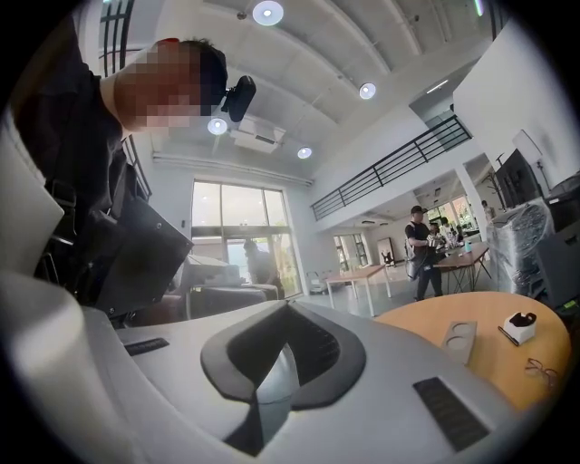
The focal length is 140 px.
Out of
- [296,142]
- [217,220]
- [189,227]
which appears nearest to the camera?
[189,227]

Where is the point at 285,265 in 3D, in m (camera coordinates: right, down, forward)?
(-0.198, 1.430, 5.287)

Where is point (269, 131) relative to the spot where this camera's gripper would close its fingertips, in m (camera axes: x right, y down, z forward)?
(-0.658, -3.223, 3.777)

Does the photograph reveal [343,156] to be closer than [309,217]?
Yes

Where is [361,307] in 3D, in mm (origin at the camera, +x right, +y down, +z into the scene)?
(1612, 1787, 2642)

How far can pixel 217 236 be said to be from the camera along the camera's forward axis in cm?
417.3

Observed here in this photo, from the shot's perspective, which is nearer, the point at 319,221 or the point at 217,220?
the point at 217,220

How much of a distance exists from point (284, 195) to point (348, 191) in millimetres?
2816

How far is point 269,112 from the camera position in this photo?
396.3 centimetres

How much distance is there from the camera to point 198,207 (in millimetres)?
4055

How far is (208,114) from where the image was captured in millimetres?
3161

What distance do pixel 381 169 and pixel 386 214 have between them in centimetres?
287.0

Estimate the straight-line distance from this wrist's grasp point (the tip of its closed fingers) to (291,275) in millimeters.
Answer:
5490

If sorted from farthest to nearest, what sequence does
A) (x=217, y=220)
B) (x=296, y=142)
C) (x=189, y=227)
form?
(x=296, y=142) > (x=217, y=220) > (x=189, y=227)

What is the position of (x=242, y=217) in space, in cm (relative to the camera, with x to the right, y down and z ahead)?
(-176.9, -44.3, 490.9)

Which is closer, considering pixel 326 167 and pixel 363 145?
pixel 363 145

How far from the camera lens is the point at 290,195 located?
20.253ft

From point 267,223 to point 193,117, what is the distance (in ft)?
15.149

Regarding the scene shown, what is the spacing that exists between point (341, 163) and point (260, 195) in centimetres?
369.1

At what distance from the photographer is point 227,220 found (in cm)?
452.6

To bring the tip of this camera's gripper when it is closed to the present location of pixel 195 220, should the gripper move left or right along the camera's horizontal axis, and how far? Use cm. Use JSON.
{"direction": "left", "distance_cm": 303.8}

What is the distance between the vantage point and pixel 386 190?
3841mm

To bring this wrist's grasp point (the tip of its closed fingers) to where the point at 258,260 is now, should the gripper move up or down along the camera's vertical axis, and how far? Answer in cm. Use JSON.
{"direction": "down", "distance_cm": 106.2}

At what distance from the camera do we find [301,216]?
6137mm

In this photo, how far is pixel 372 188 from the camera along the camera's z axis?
428.5 cm

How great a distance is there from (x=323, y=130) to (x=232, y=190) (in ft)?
15.173

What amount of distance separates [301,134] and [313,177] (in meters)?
2.136
